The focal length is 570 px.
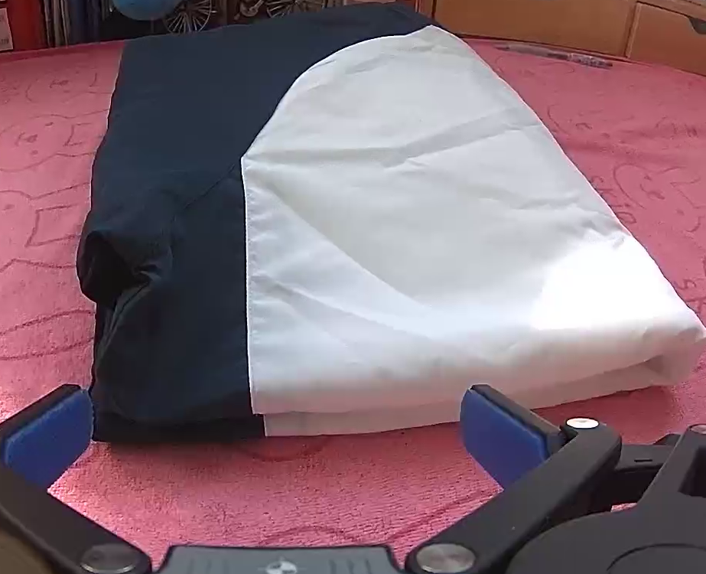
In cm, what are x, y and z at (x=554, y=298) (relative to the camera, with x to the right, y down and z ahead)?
(7.4, 0.5, 20.1)

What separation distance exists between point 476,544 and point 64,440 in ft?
0.291

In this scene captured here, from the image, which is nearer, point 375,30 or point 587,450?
point 587,450

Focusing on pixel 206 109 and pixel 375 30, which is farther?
pixel 375 30

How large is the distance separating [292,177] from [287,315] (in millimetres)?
67

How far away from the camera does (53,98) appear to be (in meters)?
0.369

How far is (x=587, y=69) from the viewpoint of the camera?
1.714 ft

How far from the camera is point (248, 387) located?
0.546 feet

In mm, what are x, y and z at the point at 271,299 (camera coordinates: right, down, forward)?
(-27, 4, 191)

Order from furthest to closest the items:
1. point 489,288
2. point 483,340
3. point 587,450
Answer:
point 489,288 > point 483,340 > point 587,450

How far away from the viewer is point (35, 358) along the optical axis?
19.4 centimetres

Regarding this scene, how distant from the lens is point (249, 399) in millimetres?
167

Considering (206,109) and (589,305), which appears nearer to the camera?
(589,305)

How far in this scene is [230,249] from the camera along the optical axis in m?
0.197

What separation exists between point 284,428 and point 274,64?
194mm

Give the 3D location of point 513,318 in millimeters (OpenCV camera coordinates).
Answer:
(56, 11, 193)

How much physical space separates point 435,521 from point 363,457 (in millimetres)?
33

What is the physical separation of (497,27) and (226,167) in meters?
0.423

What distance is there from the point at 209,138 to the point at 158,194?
57 mm

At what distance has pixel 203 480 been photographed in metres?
0.169

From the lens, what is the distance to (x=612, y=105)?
46.0 cm

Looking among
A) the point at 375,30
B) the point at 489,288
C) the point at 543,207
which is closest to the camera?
the point at 489,288

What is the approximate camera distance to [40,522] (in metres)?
0.062
